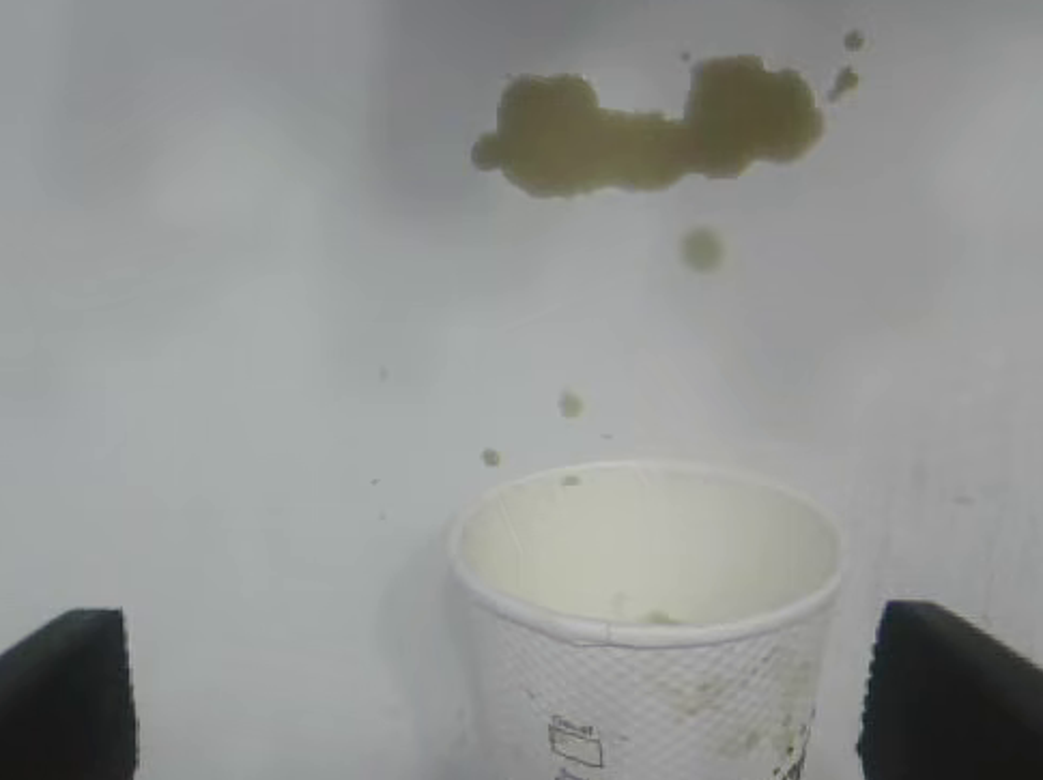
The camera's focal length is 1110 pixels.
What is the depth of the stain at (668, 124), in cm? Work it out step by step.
Physical span ≈ 8.3 cm
Edges: (477, 143), (821, 110)
Span in the image = √((821 − 477)² + (143 − 110)²) = 346 px
Depth = focal length × physical span / span in the image = 1110 × 8.3 / 346 = 26.6 cm
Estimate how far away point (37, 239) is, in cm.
32.8
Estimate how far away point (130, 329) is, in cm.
32.4
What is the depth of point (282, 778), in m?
0.348
